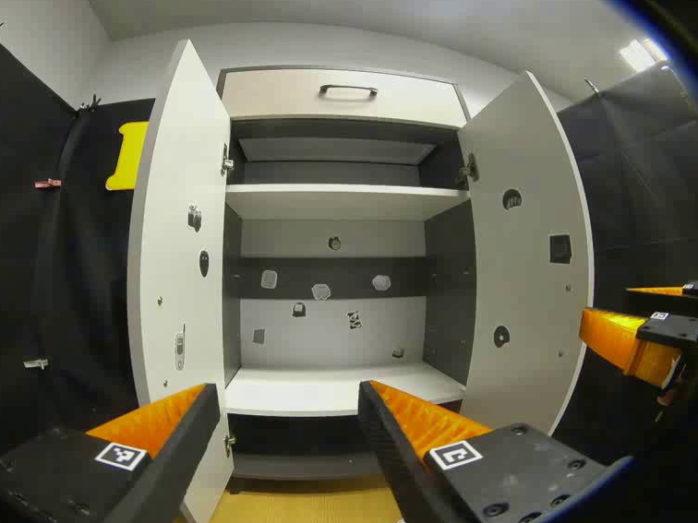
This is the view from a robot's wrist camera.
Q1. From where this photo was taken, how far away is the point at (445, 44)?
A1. Roughly 1312 mm.

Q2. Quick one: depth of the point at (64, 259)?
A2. Roughly 616 mm.

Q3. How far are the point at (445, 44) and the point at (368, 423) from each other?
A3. Roughly 2112 mm.

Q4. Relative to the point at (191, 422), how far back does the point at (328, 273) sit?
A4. Roughly 645 mm.

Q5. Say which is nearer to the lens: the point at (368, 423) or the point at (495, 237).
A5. The point at (368, 423).

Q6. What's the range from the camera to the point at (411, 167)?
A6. Roughly 783 mm.

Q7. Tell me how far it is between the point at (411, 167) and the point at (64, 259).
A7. Roughly 1136 mm.

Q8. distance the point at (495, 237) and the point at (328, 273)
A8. Roughly 418 mm.

